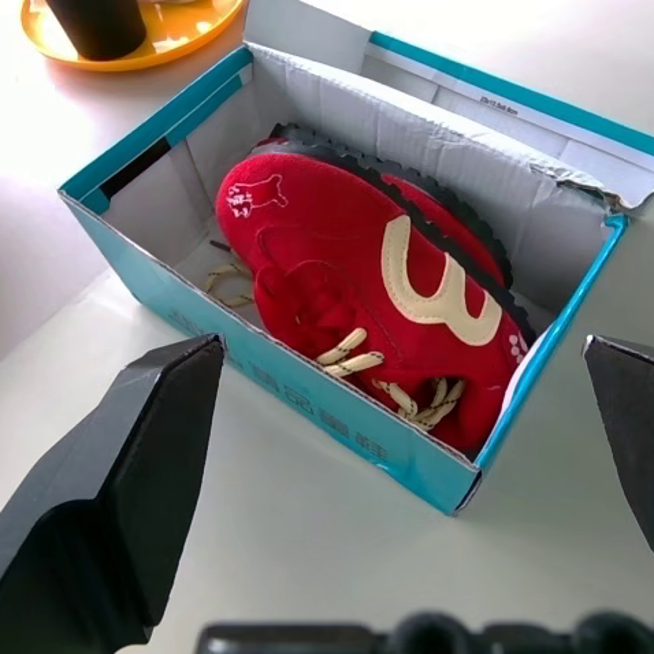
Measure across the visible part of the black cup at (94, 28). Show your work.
Real size: about 5.7 cm
Edges: (63, 28), (144, 28)
Apparent size = 144 - 63 = 81 px
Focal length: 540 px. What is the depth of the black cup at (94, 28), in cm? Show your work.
Depth = focal length * real size / apparent size = 540 * 5.7 / 81 = 38.0 cm
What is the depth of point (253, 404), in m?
0.27
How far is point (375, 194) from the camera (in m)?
0.21
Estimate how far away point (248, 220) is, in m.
0.23
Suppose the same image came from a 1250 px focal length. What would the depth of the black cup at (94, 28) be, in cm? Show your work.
Depth = focal length * real size / apparent size = 1250 * 5.7 / 81 = 88.0 cm
